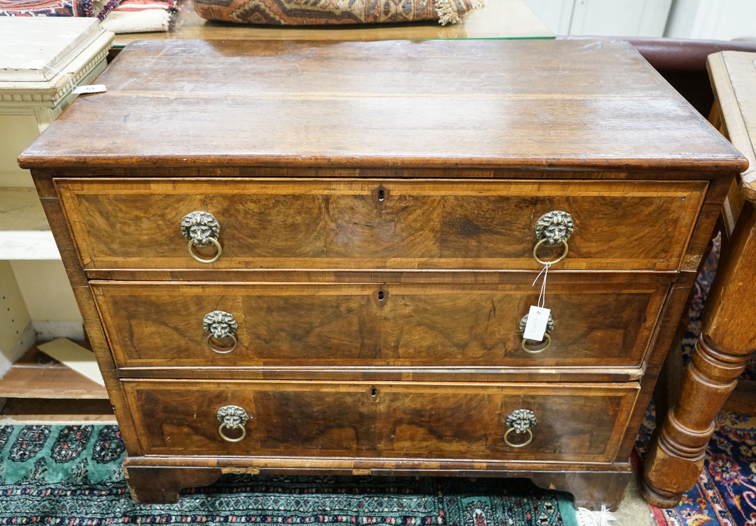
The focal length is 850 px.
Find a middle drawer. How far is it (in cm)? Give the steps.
Location: (376, 323)
Edges: (103, 323), (652, 323)
Apparent span = 652 - 103 = 549 px
Actual span ≈ 86.8 cm
Distance = focal length × actual span / apparent span = 850 × 86.8 / 549 = 134.4 cm
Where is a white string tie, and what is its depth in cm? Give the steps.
Location: (542, 285)
Edges: (540, 307), (546, 261)
Apparent span = √((546 - 540)² + (307 - 261)²) = 46 px
Actual span ≈ 7.1 cm
Distance = focal length × actual span / apparent span = 850 × 7.1 / 46 = 131.2 cm
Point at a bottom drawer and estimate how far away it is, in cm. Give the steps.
Location: (382, 417)
Edges: (133, 413), (624, 421)
Apparent span = √((624 - 133)² + (421 - 413)²) = 491 px
Actual span ≈ 84.2 cm
Distance = focal length × actual span / apparent span = 850 × 84.2 / 491 = 145.8 cm
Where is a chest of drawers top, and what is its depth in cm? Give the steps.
Location: (379, 114)
Edges: (25, 151), (697, 114)
Apparent span = √((697 - 25)² + (151 - 114)²) = 673 px
Actual span ≈ 101.8 cm
Distance = focal length × actual span / apparent span = 850 × 101.8 / 673 = 128.6 cm
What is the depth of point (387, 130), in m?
1.232
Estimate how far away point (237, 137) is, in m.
1.211
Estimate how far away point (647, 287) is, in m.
1.296
